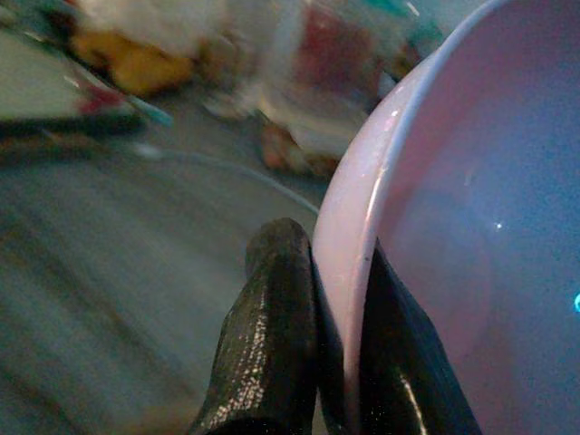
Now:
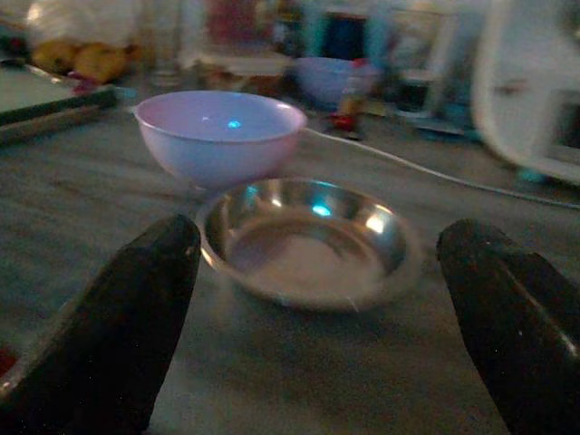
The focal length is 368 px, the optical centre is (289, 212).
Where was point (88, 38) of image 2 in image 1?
[140, 38]
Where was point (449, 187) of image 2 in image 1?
out of view
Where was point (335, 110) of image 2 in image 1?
hidden
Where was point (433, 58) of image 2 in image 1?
out of view
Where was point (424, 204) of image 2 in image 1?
out of view
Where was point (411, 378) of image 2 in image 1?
out of view
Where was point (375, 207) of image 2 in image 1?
out of view
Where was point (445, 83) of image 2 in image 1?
out of view
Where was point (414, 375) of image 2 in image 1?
out of view
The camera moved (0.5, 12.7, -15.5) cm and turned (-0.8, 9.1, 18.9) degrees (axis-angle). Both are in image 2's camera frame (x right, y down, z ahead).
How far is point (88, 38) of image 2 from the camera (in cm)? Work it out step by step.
In image 1: (140, 38)
Lens distortion: small
Without the rotation = (140, 38) rotated by (0.8, -9.1, -18.9) degrees = (10, 89)
Shift in x = 10 - 88 = -78 px
Pixels from centre = 10 - 289 = -279 px
Depth = (focal length * move right - pixels from centre * move ahead) / shift = (368 * 0.5 - (-279) * (-15.5)) / (-78) = (184 - 4324.5) / (-78) = -4140.5 / (-78) = 53.1 cm
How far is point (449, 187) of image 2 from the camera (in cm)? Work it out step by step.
In image 1: out of view, so can't triangulate
Depth: about 36.7 cm
